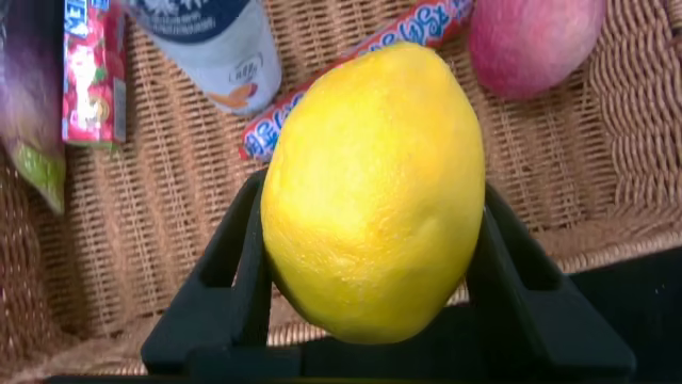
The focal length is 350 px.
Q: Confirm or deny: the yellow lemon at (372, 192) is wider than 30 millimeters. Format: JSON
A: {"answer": true}
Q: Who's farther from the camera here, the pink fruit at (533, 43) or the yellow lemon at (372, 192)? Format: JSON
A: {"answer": "pink fruit"}
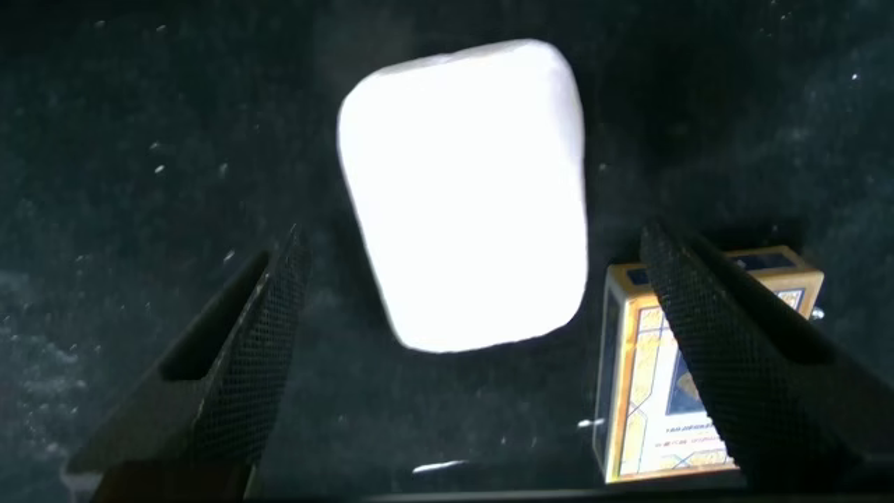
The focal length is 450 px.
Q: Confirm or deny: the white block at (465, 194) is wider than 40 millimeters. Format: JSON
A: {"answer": true}
